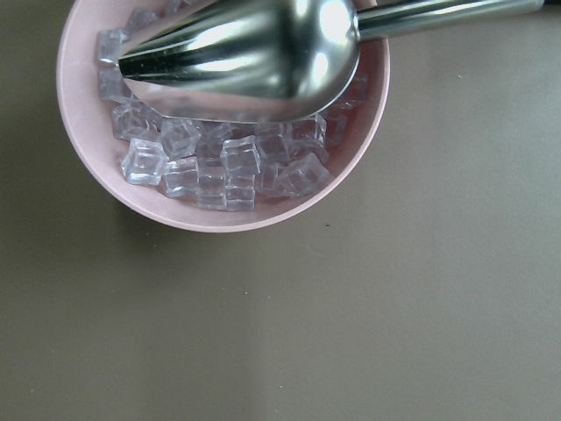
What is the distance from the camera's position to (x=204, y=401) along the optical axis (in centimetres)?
32.3

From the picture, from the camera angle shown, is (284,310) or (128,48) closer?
(128,48)

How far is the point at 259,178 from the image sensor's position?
10.98 inches

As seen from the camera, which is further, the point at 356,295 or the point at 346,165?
the point at 356,295

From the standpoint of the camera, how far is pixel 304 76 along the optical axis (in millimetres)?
232

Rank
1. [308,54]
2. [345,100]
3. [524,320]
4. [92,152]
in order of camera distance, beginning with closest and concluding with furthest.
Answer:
[308,54]
[92,152]
[345,100]
[524,320]

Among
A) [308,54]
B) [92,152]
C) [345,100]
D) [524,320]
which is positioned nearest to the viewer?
[308,54]

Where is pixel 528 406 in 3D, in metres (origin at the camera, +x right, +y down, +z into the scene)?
(0.194, 0.155, 0.316)

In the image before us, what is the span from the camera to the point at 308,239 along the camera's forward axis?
33.0cm

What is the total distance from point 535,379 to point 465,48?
0.272 m

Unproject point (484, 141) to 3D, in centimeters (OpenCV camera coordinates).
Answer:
(16.6, -5.5, 33.1)

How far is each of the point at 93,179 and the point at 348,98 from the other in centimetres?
21.8

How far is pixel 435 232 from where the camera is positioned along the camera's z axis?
0.327m

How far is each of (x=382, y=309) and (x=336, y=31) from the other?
211 mm

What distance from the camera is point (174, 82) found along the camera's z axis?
0.824 ft

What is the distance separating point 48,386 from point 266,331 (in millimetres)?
182

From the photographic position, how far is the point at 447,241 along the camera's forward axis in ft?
1.072

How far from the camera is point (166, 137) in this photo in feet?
0.901

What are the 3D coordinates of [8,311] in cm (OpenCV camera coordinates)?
(-22.5, 8.4, 33.2)

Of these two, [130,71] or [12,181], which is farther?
[12,181]

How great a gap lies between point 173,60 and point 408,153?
195 millimetres

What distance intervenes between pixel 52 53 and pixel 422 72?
314 mm

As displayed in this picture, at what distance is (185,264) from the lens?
33.1 centimetres
